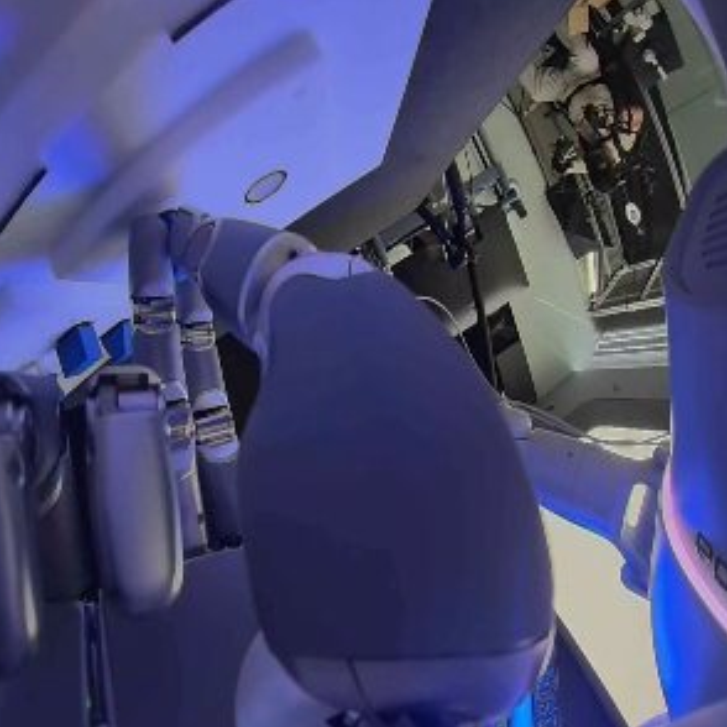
Which is farther away in this picture, point (110, 241) or point (456, 307)? Answer in a sentence.
Point (456, 307) sits farther back.

In this picture, how far from the camera is point (255, 112), in millimeters? Tell me briefly.
Roughly 90 millimeters from the viewpoint.

Checking: how far is point (127, 157) from my camera right now, in millimeters? Answer in a sentence.
Its depth is about 71 millimeters.

Report the depth value at point (77, 204). [millimeters] Tell me briefly.
Approximately 70 millimeters.

what is distance of point (60, 107) to the camera
[millimeters] Answer in a sentence.
It's about 32 millimeters away.

I'd like the distance from the camera to point (540, 441). [millimeters] Answer in a sentence.
Point (540, 441) sits about 472 millimeters away.

In three-dimensional space, how far apart are point (540, 441) and point (127, 157), in millimeters? Answer in a sentence.
The distance is about 539 millimeters.

